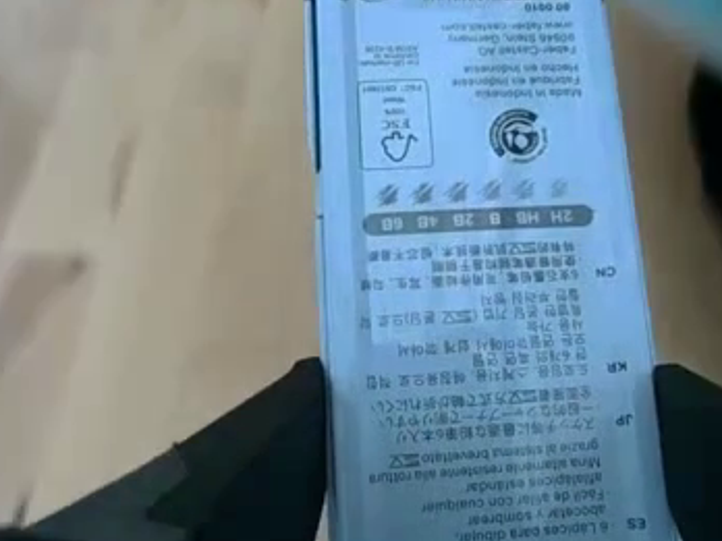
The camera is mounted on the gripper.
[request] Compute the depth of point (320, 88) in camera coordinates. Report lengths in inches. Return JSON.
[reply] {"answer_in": 4.5}
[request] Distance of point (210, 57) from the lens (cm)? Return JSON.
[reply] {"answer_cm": 31.7}
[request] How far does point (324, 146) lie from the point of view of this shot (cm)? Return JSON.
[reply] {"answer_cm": 11.1}
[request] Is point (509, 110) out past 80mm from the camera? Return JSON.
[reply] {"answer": true}
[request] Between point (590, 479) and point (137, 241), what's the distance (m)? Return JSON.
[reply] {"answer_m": 0.218}
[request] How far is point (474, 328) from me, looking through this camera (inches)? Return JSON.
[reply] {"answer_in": 4.0}
